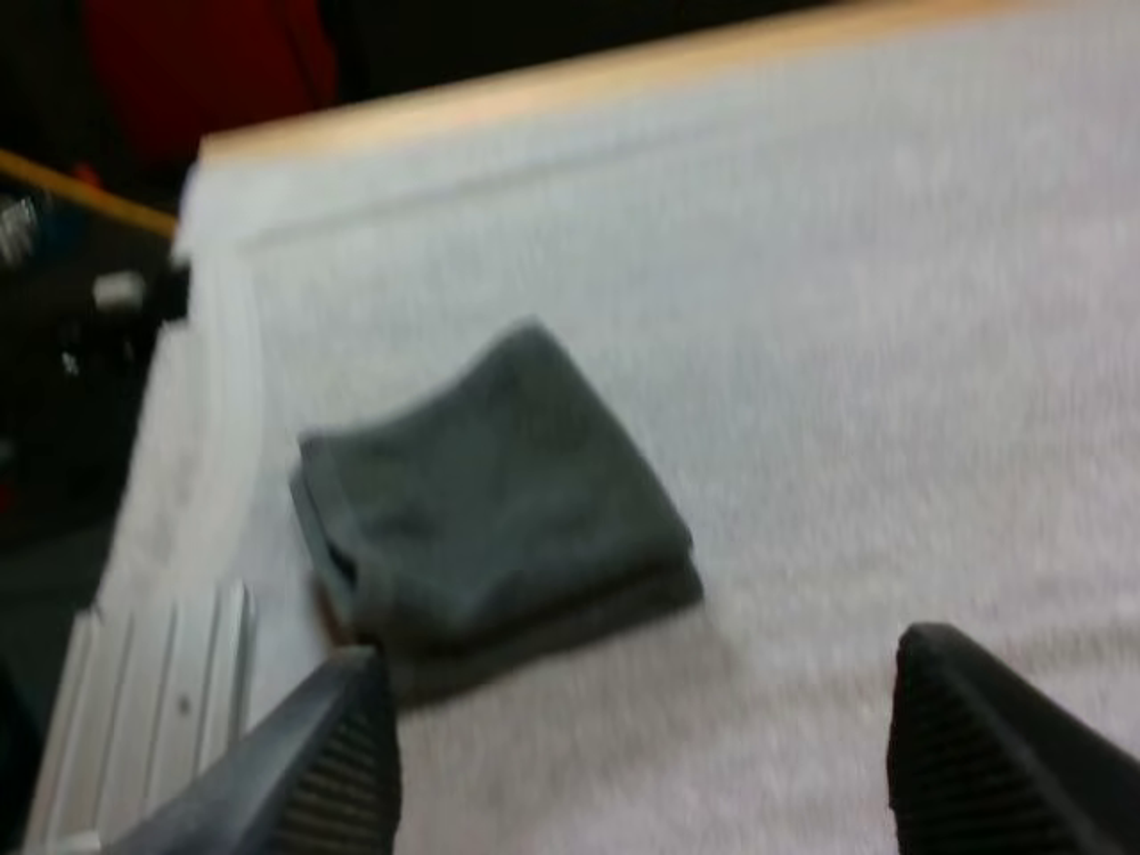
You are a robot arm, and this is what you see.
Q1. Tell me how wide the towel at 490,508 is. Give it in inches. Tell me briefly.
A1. The towel at 490,508 measures 5.7in across.

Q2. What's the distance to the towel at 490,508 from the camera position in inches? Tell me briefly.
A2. From the viewpoint of this photo, the towel at 490,508 is 18.8in away.

